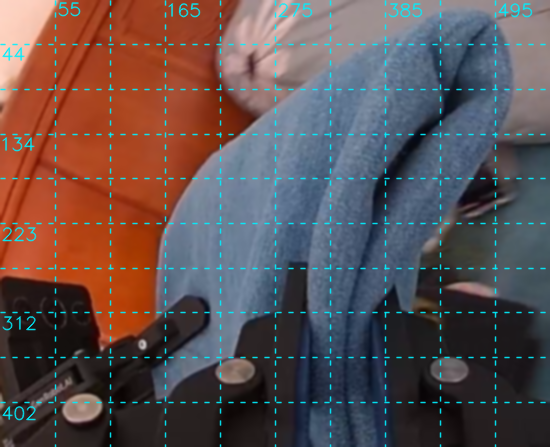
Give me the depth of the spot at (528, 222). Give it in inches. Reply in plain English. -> Close to 17.8 inches.
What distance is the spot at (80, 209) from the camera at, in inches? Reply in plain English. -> Somewhere near 35.0 inches.
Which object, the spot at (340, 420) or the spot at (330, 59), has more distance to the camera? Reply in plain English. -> The spot at (330, 59) is deeper.
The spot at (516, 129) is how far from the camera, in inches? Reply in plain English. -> 17.6 inches.
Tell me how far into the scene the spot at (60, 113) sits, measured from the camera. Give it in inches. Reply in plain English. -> Close to 34.6 inches.
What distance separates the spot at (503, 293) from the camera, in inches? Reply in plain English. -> 17.9 inches.
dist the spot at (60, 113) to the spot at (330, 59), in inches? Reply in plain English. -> Best guess: 21.5 inches.
